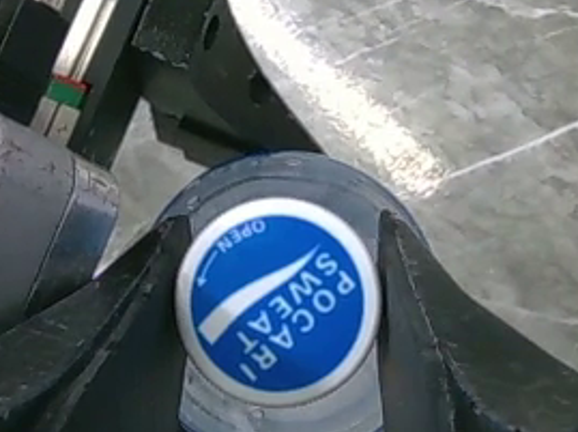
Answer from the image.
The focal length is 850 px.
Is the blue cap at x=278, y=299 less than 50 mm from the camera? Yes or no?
no

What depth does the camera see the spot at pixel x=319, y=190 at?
153 mm

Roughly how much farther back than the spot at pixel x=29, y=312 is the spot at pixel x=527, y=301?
269 mm

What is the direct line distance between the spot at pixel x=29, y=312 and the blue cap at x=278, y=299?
33 mm

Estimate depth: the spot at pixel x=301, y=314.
120 mm

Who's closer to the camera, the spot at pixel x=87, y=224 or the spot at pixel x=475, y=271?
the spot at pixel x=87, y=224

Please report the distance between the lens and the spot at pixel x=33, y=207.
106 mm

